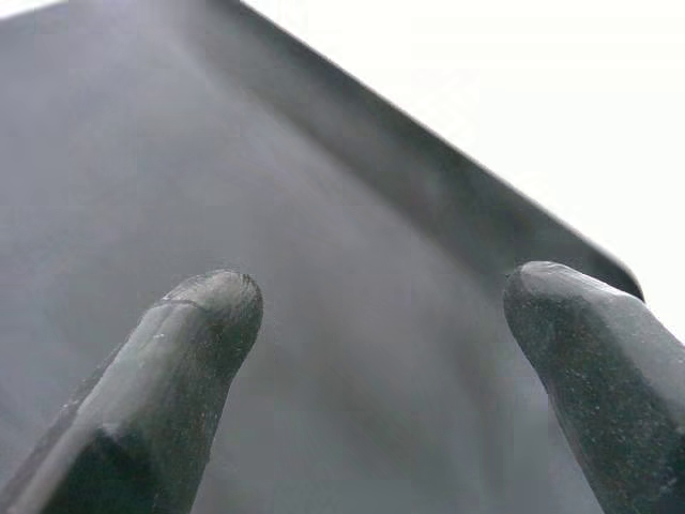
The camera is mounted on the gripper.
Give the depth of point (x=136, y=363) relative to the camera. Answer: ~6.3 cm
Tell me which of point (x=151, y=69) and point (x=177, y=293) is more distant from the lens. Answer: point (x=151, y=69)
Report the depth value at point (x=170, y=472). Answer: ~6.3 cm
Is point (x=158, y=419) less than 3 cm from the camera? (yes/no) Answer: no
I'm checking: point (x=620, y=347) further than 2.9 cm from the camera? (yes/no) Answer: yes
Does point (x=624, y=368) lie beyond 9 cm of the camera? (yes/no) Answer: no
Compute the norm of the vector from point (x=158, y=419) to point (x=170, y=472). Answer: ~0.9 cm
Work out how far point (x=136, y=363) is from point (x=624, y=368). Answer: ~7.3 cm
